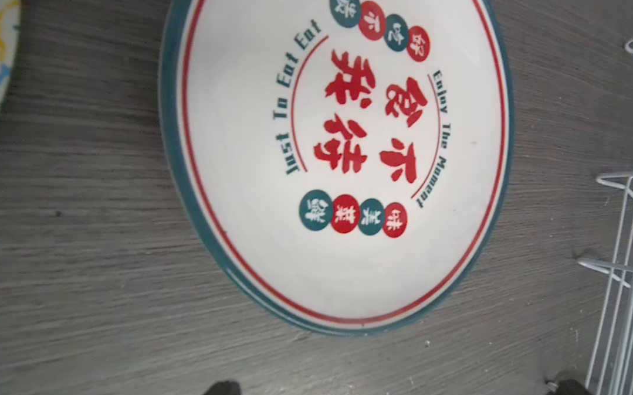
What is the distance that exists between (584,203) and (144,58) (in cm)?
37.6

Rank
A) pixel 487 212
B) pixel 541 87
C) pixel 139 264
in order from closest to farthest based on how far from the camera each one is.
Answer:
pixel 139 264 < pixel 487 212 < pixel 541 87

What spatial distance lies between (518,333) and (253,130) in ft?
0.89

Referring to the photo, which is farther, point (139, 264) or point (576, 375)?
point (576, 375)

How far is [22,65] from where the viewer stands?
161 mm

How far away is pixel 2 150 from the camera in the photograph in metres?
0.16

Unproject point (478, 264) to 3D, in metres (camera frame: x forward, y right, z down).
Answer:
(0.279, 0.123, 0.047)

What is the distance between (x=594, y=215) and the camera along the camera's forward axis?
35.4 cm

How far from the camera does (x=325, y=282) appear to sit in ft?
0.63

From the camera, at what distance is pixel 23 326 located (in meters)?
0.17

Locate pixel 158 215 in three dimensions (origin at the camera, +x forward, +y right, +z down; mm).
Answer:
(184, -64, 7)

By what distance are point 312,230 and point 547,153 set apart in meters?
0.24

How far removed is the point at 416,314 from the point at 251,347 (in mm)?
85

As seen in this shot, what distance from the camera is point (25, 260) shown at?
6.52 inches

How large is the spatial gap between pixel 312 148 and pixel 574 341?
0.34m

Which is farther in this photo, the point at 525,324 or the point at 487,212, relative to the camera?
the point at 525,324

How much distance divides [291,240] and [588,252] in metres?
0.33

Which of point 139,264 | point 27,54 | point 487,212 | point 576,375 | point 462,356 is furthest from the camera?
point 576,375

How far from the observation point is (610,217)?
1.212 ft

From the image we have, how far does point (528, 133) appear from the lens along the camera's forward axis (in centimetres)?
29.7

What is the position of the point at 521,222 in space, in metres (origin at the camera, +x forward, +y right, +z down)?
(0.299, 0.169, 0.019)

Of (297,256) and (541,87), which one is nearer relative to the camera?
(297,256)

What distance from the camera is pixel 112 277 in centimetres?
17.8
